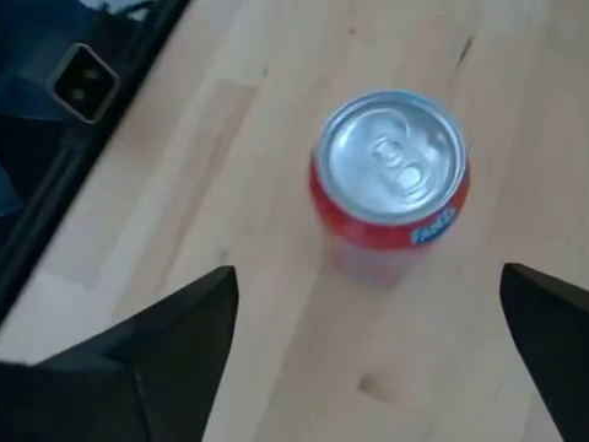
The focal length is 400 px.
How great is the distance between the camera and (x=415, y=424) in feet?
0.72

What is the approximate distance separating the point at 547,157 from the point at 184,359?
0.26 meters

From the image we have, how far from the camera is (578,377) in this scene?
0.07m

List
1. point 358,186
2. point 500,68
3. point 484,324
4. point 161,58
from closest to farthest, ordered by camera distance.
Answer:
point 358,186
point 484,324
point 500,68
point 161,58

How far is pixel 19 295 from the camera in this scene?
0.28 m

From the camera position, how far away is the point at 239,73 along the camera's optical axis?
0.31 meters

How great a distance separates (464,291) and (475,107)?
127mm

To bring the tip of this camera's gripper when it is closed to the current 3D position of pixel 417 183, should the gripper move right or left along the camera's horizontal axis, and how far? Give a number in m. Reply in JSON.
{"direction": "right", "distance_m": 0.025}

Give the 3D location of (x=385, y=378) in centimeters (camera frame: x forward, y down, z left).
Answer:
(23.0, 9.2, -5.4)

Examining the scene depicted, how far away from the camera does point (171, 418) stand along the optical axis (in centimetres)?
7.5

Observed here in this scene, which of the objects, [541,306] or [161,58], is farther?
[161,58]

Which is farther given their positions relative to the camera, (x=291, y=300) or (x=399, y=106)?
(x=291, y=300)

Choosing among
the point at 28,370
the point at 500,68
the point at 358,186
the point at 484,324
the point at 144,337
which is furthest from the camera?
the point at 500,68

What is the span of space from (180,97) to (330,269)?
173 mm

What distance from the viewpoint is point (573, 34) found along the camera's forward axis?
27.0cm

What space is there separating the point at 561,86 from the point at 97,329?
0.35m

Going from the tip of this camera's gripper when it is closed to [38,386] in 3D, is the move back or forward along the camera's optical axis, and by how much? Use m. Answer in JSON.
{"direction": "back", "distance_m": 0.062}

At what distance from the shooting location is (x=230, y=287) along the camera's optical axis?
101 millimetres

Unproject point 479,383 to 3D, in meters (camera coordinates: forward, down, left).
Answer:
(0.220, 0.093, -0.106)

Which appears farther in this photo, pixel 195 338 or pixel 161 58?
pixel 161 58

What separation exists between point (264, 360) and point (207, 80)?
0.21m

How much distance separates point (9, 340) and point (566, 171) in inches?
14.96

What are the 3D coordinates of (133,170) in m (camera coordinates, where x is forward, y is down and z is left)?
(0.298, -0.037, 0.115)

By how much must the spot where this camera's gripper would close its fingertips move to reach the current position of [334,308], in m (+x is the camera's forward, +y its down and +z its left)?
(0.138, 0.036, -0.005)

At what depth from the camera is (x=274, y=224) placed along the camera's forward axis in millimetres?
268

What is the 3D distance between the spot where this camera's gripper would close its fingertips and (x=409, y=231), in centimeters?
4.2

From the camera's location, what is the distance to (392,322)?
0.780 feet
